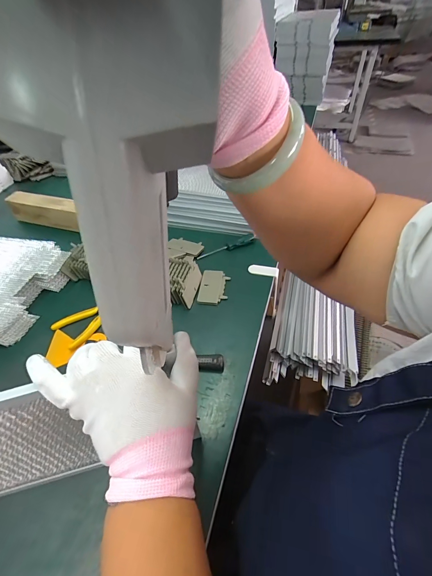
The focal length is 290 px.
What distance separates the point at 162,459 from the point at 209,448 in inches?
7.85

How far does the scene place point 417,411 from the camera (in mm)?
194

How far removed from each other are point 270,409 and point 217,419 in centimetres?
14.2

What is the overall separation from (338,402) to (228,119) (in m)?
0.242

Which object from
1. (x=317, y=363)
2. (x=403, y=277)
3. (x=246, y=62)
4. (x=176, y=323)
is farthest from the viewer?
(x=317, y=363)

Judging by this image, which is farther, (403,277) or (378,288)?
(378,288)

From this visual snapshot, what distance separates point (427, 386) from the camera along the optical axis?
19.5 cm

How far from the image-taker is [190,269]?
56.1 cm

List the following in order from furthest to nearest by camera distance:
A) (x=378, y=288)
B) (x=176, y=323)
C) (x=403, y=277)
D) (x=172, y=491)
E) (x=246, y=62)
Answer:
(x=176, y=323), (x=378, y=288), (x=403, y=277), (x=172, y=491), (x=246, y=62)

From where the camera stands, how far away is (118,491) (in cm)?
20.8

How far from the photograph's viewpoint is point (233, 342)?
1.629 feet

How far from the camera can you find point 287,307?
611mm

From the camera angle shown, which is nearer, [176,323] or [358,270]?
[358,270]

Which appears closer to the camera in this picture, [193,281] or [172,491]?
[172,491]

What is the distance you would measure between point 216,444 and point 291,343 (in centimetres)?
29.3

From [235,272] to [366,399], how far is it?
39.4cm

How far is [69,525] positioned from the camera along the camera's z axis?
353mm

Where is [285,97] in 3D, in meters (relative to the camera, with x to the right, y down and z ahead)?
(0.039, -0.108, 0.164)

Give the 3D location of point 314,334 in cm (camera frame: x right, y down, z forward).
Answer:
(20.0, 9.5, 58.8)

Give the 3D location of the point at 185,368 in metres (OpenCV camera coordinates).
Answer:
(-0.027, 0.072, 0.258)

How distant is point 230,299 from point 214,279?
0.061m

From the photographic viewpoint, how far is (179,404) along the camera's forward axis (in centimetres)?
23.9

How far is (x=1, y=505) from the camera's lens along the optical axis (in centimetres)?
36.5
